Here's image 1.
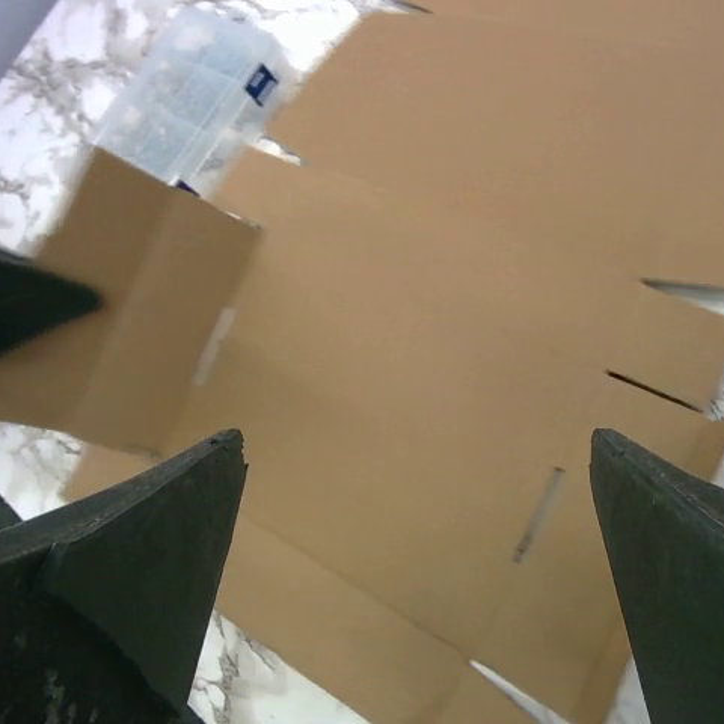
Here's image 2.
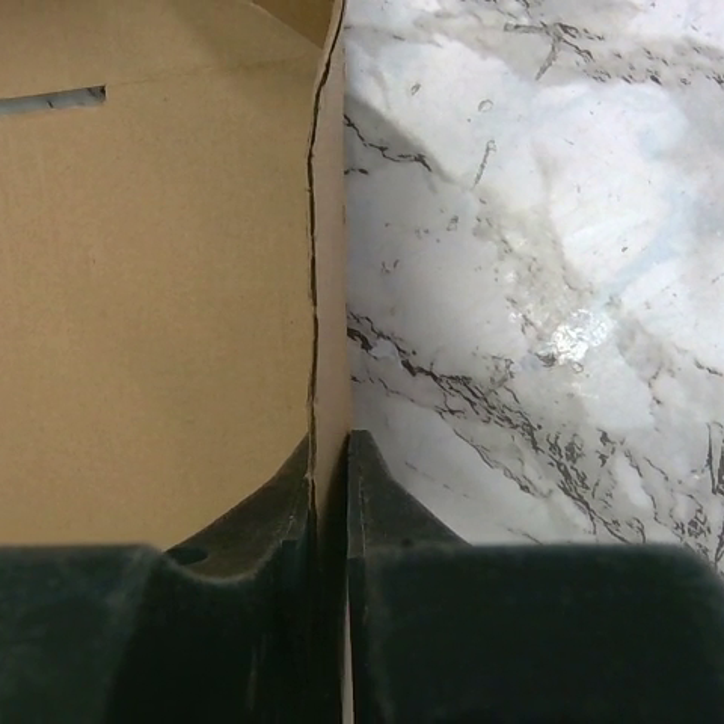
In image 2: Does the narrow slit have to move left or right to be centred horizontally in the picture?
Right.
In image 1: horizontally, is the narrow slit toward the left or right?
Right.
